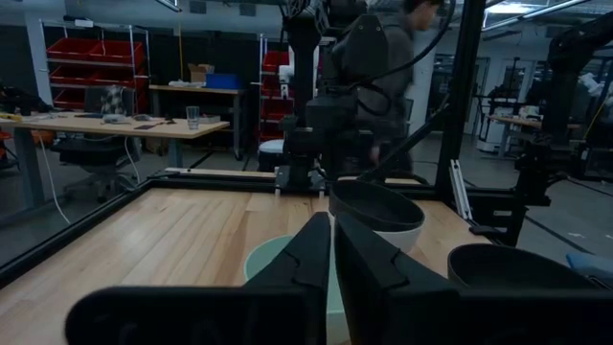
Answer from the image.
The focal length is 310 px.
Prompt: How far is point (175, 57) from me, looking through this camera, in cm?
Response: Its depth is about 457 cm.

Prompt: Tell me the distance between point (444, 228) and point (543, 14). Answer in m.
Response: About 5.95 m, straight-line.

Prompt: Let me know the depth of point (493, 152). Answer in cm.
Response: Looks like 504 cm.

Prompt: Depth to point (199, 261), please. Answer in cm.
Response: Maybe 45 cm.

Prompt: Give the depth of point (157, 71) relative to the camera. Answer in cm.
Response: Looks like 457 cm.

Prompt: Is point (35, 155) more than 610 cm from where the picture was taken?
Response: No

